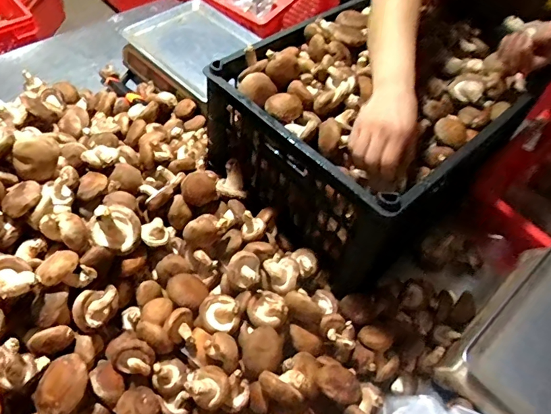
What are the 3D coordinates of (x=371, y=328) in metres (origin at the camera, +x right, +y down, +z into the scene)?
(0.145, 0.183, 0.638)

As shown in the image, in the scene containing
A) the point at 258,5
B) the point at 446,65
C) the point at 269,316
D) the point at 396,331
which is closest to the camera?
the point at 269,316

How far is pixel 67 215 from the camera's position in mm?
549

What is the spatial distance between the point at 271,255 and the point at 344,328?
0.152m

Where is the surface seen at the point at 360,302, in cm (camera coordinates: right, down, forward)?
(13.1, 14.6, 65.4)

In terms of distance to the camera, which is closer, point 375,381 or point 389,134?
point 389,134

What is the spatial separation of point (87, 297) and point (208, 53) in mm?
604

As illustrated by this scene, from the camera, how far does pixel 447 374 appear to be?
24.35 inches

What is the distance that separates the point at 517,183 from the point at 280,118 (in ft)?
2.148

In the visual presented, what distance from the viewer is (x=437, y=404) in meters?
0.601

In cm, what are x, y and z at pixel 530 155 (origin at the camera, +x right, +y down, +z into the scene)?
(55.9, -11.4, 92.7)

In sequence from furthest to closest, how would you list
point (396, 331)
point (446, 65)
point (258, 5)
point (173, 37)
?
1. point (258, 5)
2. point (173, 37)
3. point (446, 65)
4. point (396, 331)

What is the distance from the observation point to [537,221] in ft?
3.298

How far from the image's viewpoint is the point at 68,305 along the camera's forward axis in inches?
20.57

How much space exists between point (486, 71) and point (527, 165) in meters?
0.297

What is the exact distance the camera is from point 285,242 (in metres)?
0.700

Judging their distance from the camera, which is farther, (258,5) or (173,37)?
(258,5)

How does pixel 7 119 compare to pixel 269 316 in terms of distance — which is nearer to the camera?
pixel 269 316

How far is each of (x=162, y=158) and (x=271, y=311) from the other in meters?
0.311

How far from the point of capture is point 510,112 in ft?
2.152

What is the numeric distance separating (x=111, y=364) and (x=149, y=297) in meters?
0.105

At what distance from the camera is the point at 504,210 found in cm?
80.3

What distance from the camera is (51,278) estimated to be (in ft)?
1.639
